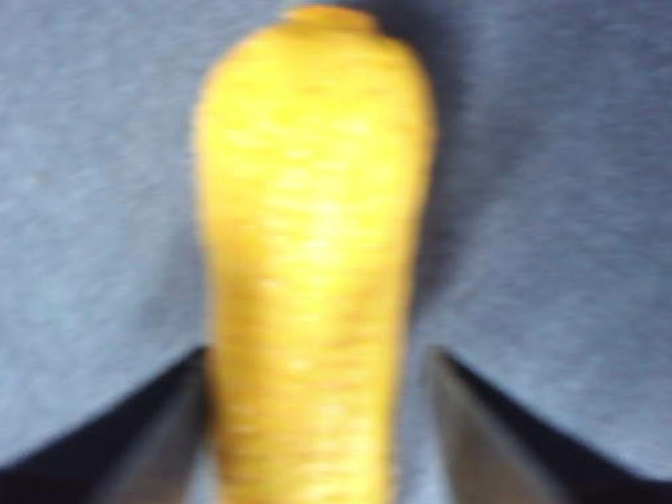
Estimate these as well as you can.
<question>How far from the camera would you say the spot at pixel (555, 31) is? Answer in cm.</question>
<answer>13.2 cm</answer>
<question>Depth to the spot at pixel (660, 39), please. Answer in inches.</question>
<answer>5.2 in</answer>
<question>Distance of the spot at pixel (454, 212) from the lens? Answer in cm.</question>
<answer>14.0 cm</answer>
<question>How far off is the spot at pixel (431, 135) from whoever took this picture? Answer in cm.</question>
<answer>13.6 cm</answer>
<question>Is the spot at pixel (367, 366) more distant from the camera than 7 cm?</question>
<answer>yes</answer>
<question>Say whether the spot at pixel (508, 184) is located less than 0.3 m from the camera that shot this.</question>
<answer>yes</answer>
